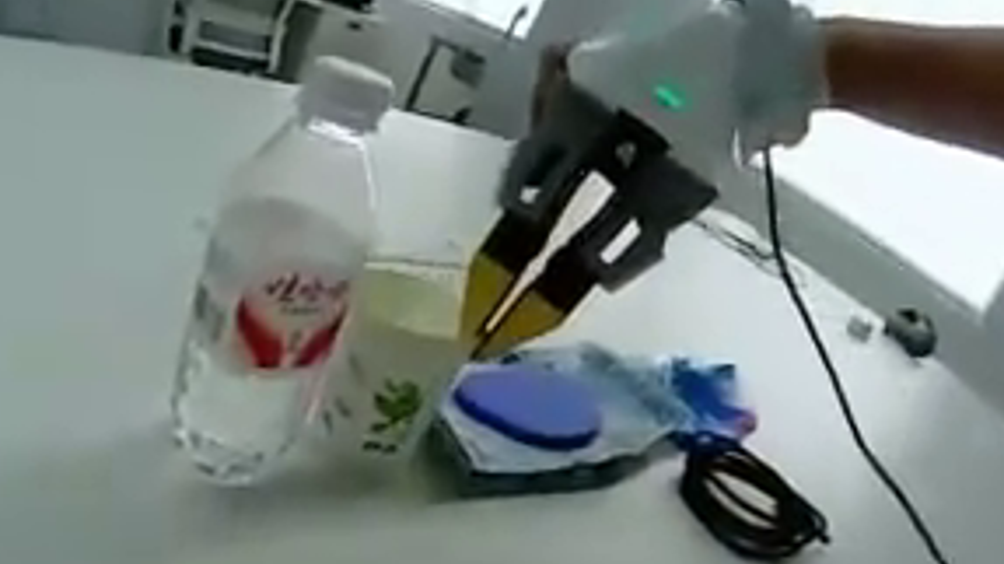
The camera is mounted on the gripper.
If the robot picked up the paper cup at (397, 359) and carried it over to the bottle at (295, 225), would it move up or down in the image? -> up
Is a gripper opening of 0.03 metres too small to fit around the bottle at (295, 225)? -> yes
